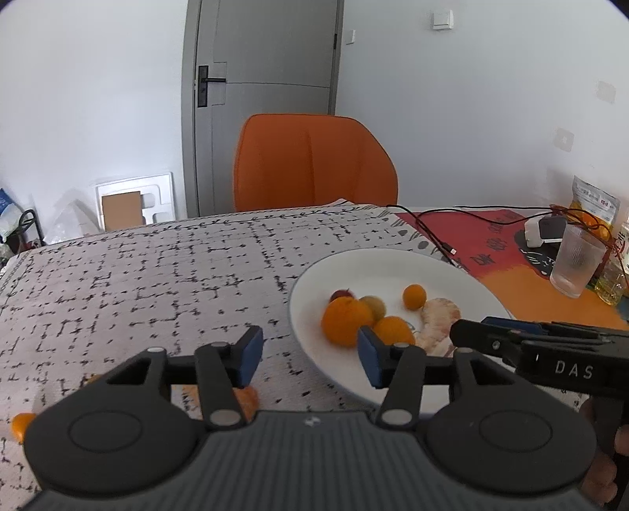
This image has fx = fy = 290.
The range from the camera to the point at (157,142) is 131.3 centimetres.
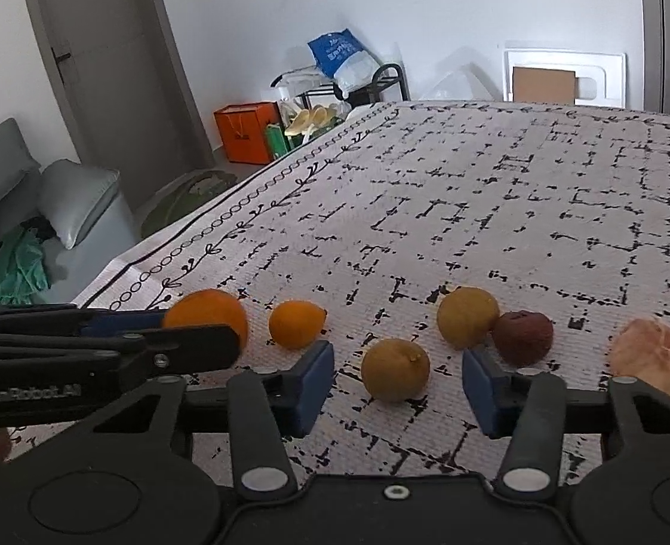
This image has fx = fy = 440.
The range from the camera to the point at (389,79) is 172.4 centimetres.
